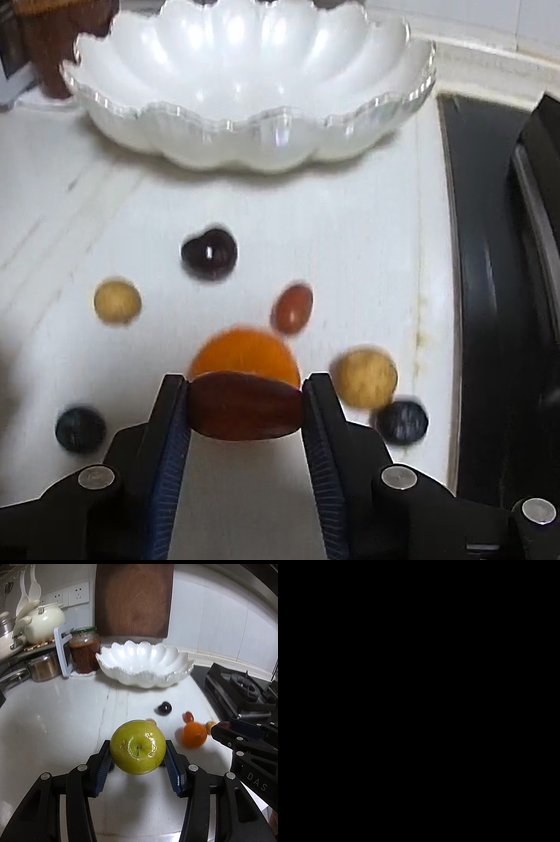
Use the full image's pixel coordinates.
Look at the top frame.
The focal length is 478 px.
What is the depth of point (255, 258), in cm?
26.1
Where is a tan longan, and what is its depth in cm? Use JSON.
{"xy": [116, 302], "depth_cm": 22.0}
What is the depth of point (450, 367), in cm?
20.6
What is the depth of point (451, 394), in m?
0.196
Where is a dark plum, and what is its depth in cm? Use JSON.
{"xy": [205, 255], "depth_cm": 23.8}
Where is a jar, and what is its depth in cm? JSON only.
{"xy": [60, 12], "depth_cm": 35.2}
